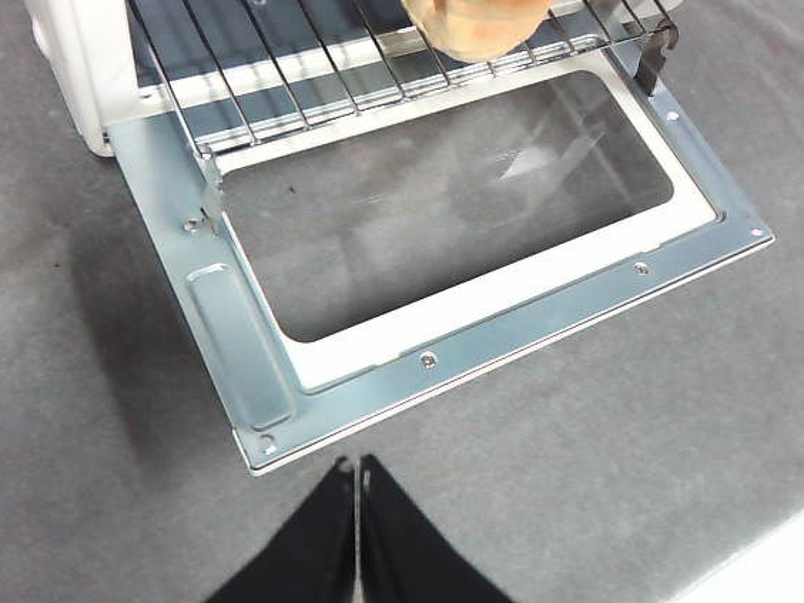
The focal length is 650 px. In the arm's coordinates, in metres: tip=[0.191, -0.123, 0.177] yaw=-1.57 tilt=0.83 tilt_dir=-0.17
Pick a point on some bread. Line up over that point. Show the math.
Bread: pixel (475, 7)
Going straight down, the gripper lands at: (293, 548)
Gap right in the picture ≈ 0.055 m
Gap up in the picture ≈ 0.192 m
Picture right, in the arm's axes = (cos(yaw), sin(yaw)) = (cos(-1.57), sin(-1.57)) = (0.001, -1.000)
Picture up, in the arm's axes = (-sin(yaw), cos(yaw)) = (1.000, 0.001)
Move = gap right × picture right + gap up × picture up = 0.055 × (0.001, -1.000) + 0.192 × (1.000, 0.001) = (0.192, -0.055) m
Target = tip + move = (0.191, -0.123) + (0.192, -0.055) = (0.383, -0.178) m
Length of the move = √(0.192² + (-0.055)²) = 0.200 m
Lined up already (within 0.02 m)? 0.200 ≥ 0.02, so no
